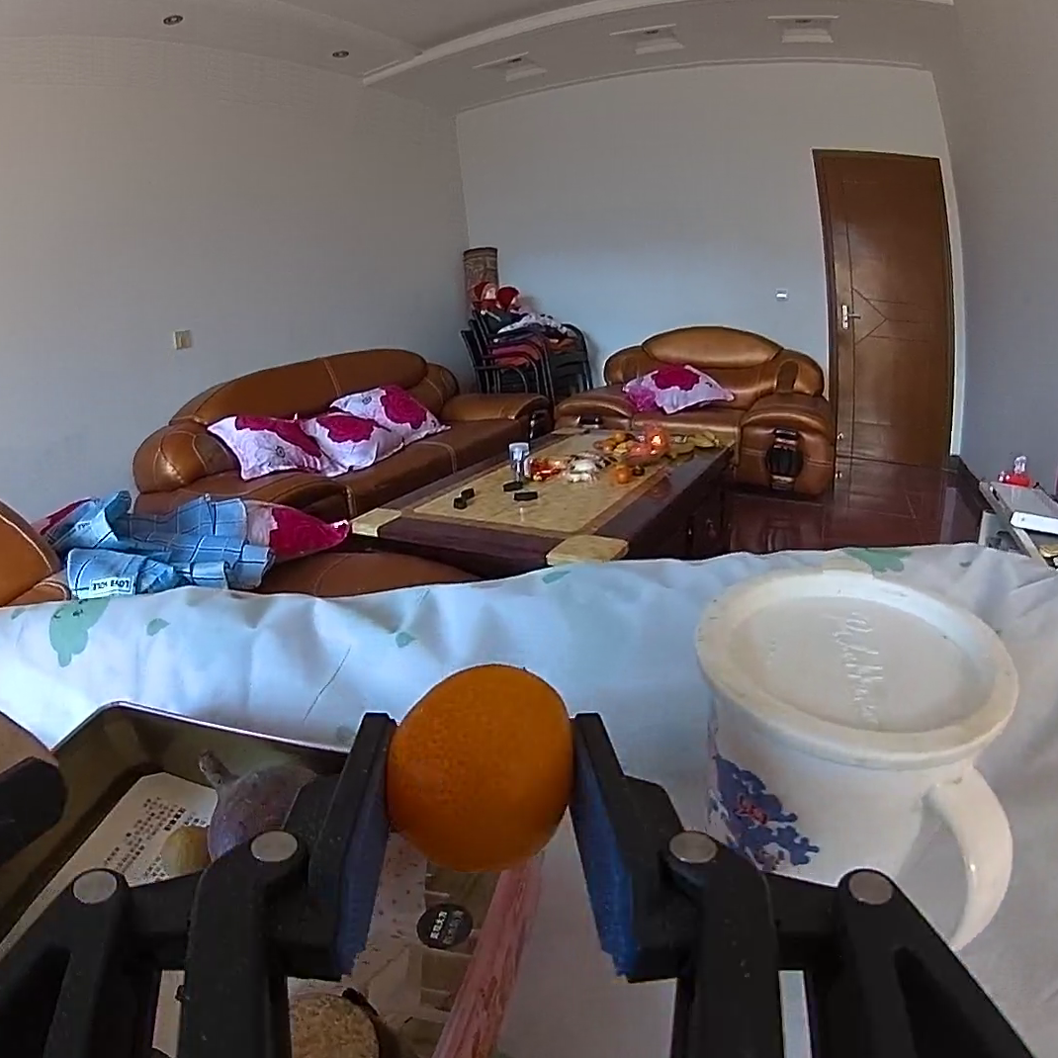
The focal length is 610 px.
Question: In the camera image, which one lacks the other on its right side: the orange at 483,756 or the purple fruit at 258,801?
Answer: the orange

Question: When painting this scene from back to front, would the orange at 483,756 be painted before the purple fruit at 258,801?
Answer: no

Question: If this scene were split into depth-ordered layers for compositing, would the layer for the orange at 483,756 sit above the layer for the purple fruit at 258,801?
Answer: yes

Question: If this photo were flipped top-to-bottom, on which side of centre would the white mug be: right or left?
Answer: right

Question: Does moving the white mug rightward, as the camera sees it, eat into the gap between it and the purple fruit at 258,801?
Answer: no

